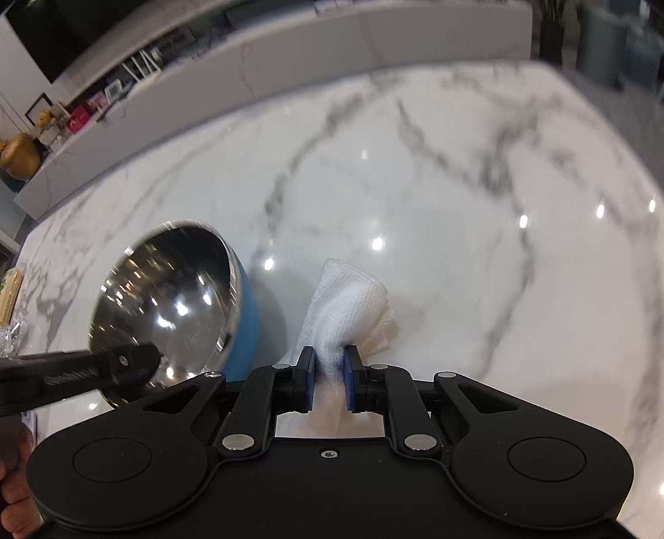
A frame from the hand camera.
The spot at pixel x=89, y=142 appears at a camera distance of 121.3 cm.
The range from the camera to the spot at pixel x=490, y=185 is 22.1 cm.
The spot at pixel x=321, y=246 has a depth from the camera of 23.6 cm.
Seen from the camera, the spot at pixel x=220, y=49 lies at a depth of 97.5 cm.
In camera coordinates, the spot at pixel x=530, y=297 has a depth of 17.5 cm.
